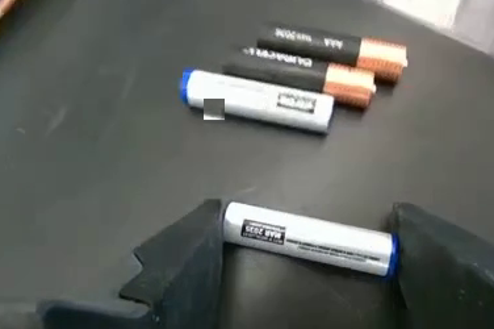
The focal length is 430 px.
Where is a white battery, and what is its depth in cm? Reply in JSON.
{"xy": [326, 242], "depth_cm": 10.4}
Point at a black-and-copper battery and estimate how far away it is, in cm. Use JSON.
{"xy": [369, 54], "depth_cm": 12.3}
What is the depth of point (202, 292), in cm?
8.2
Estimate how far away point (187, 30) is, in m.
0.139
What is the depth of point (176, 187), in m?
0.121
